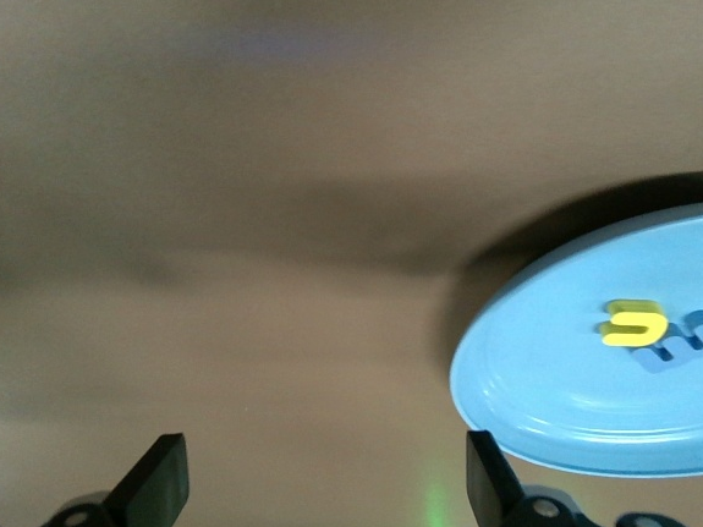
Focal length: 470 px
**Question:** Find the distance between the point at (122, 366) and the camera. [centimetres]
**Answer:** about 30.4cm

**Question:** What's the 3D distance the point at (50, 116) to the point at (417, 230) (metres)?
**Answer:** about 0.151m

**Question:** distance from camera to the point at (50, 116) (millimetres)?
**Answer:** about 183mm

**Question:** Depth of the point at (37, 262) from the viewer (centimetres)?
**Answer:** about 24.4cm

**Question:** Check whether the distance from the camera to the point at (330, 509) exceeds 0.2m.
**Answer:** yes

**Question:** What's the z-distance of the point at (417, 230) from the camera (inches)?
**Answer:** about 7.8in

